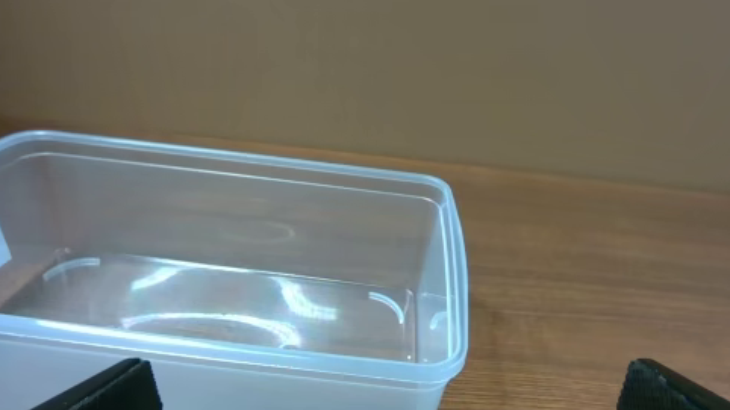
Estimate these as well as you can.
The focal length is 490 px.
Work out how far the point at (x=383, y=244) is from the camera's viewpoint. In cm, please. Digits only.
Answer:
37.6
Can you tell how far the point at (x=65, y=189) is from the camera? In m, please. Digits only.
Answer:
0.386
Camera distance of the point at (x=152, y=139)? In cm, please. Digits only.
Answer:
62.5
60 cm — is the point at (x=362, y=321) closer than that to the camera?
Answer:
Yes.
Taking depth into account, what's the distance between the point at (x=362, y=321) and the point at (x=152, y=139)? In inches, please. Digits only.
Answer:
16.0
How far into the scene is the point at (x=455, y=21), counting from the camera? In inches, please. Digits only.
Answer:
21.7
